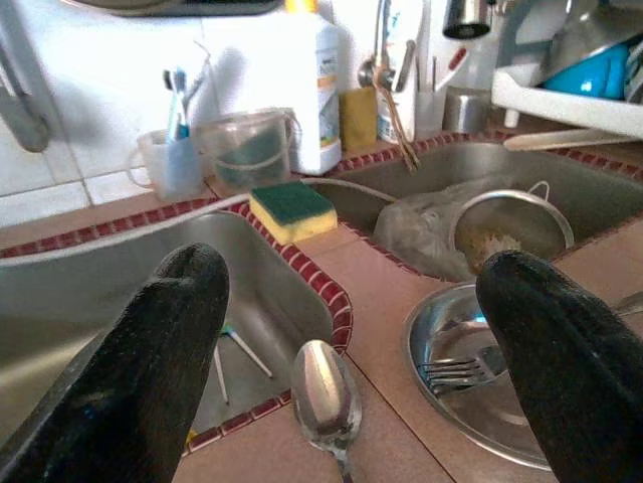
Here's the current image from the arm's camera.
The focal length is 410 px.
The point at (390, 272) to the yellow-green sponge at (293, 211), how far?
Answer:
roughly 12.5 cm
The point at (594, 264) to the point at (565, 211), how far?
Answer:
roughly 29.7 cm
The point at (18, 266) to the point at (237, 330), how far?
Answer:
roughly 24.8 cm
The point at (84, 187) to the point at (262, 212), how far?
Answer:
roughly 24.8 cm
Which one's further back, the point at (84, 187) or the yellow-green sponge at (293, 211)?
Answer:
the point at (84, 187)
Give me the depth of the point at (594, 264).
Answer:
roughly 35.9 cm
